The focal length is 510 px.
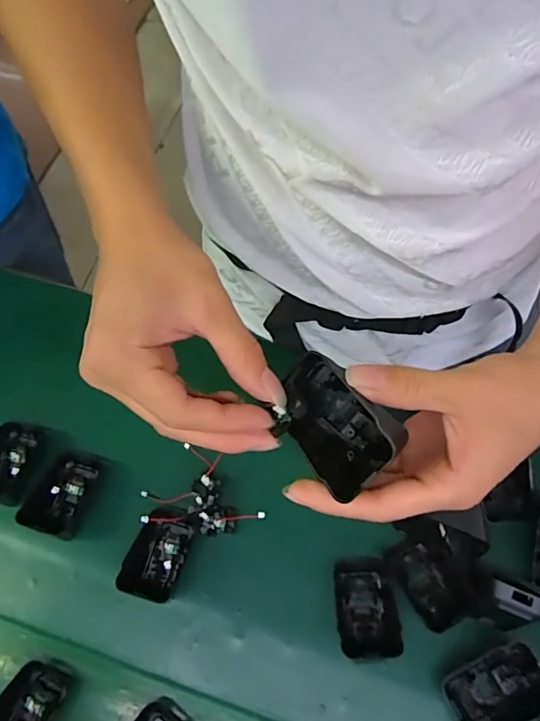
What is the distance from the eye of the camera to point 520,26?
0.202 meters

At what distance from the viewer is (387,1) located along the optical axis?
0.198 m

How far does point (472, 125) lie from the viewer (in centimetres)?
23.3

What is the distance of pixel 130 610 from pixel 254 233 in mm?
310

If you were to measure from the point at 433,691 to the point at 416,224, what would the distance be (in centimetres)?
33.7

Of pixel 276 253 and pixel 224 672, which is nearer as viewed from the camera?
pixel 276 253

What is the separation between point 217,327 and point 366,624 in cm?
27.8

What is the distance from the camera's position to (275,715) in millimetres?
371

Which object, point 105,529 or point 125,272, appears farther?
point 105,529

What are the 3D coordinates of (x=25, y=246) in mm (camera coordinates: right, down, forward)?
(-278, -131, 583)

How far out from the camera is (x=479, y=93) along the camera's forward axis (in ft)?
0.726

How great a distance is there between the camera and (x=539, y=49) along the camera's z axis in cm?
20.6

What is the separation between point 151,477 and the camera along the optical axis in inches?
17.72

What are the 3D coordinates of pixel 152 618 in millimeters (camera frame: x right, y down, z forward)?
(-93, 204, 407)

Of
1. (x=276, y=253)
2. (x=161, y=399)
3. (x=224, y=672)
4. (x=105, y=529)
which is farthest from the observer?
(x=105, y=529)

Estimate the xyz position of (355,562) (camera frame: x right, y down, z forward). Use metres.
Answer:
(0.070, 0.164, 0.415)

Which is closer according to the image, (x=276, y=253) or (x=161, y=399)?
(x=161, y=399)

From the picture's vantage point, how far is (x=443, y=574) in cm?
40.3

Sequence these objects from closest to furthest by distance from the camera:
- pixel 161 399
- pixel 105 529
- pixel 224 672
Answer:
pixel 161 399, pixel 224 672, pixel 105 529

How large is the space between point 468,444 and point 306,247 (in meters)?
0.145

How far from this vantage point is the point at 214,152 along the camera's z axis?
0.320m

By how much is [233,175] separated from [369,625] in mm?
340

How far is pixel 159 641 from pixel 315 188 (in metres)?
0.353
